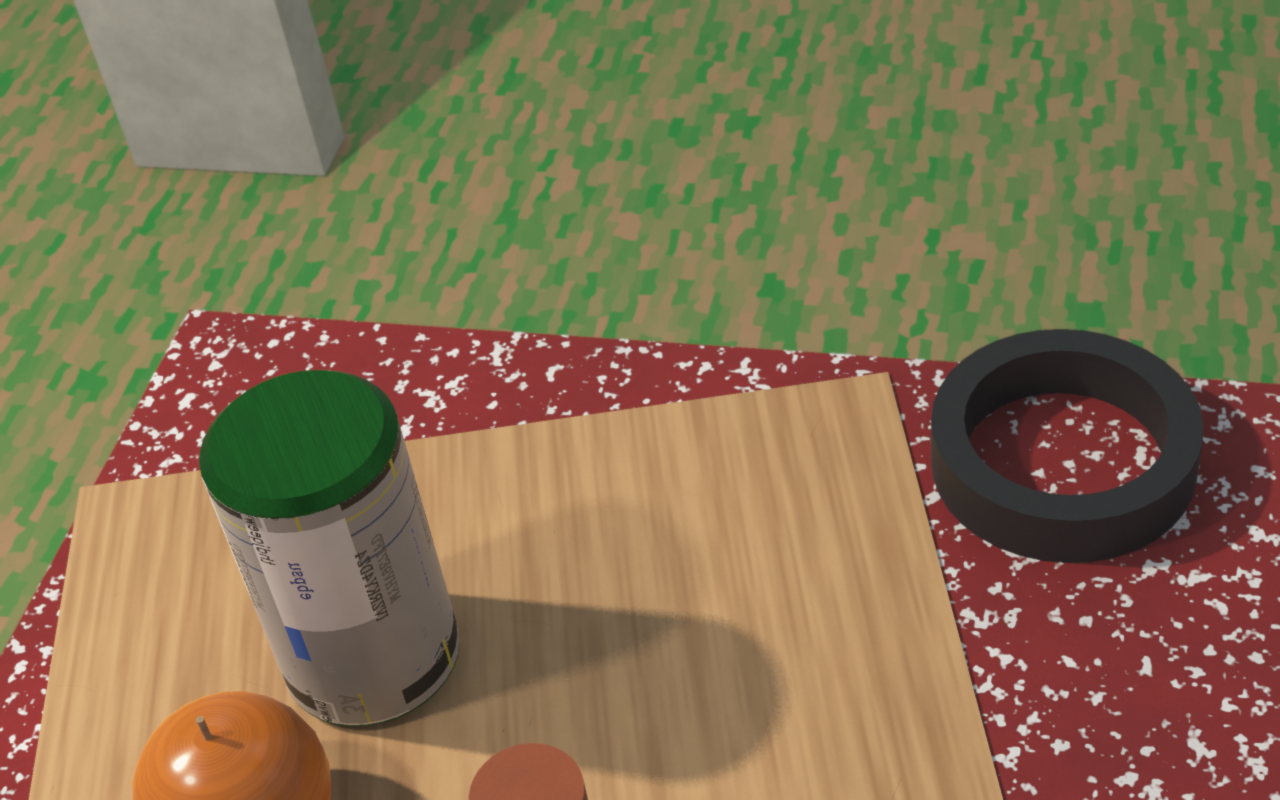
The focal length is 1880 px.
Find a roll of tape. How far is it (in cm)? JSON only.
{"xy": [1063, 515], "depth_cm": 68.1}
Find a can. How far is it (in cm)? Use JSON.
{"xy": [333, 544], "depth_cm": 60.4}
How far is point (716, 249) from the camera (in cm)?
224.8
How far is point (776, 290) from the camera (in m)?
2.186
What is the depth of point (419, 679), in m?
0.667
